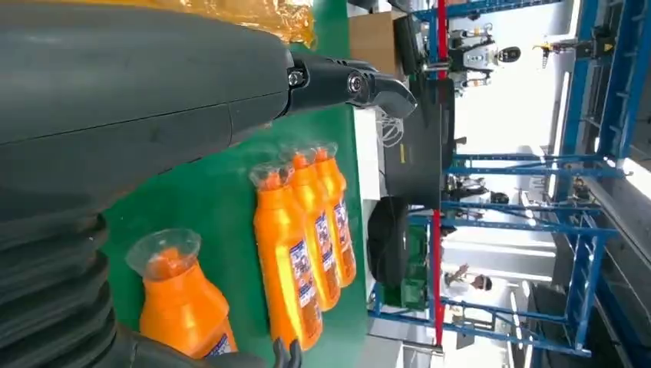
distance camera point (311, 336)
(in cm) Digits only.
48.3
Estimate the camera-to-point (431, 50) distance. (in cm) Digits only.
209.0
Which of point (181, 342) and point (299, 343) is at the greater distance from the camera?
point (299, 343)
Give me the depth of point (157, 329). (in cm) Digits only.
28.1
